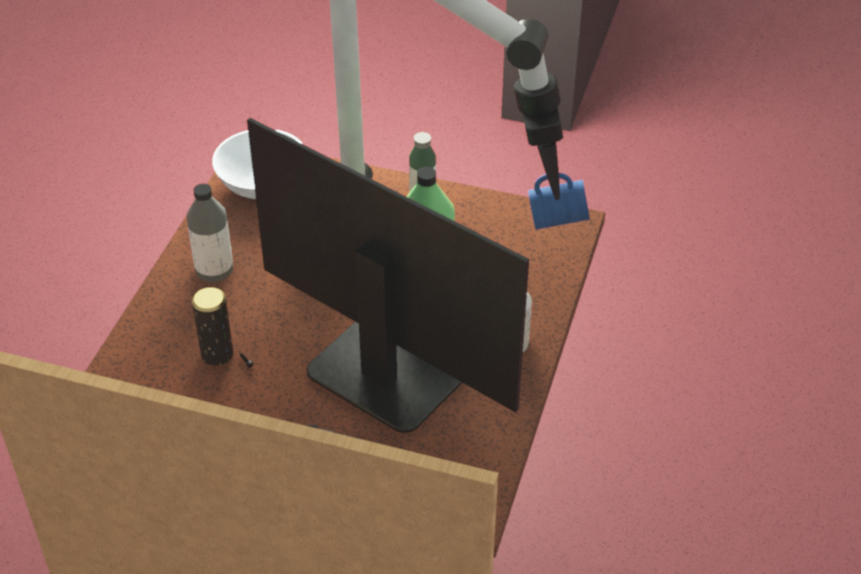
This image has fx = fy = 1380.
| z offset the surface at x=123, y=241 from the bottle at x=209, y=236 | 110 centimeters. |
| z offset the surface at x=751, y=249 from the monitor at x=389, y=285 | 134 centimeters. |
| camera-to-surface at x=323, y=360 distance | 225 centimeters. |
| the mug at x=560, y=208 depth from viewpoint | 229 centimeters. |
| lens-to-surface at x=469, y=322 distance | 200 centimeters. |
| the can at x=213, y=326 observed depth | 218 centimeters. |
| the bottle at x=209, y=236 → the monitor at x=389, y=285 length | 41 centimeters. |
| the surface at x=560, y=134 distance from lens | 216 centimeters. |
